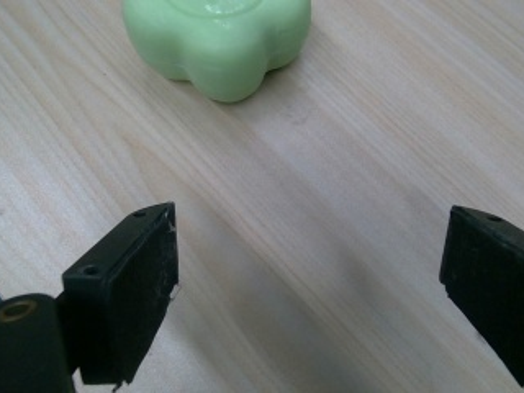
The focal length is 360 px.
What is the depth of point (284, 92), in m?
0.147
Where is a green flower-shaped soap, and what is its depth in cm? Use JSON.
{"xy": [213, 43], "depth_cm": 11.2}
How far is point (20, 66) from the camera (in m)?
0.143
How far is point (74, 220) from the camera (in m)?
0.129
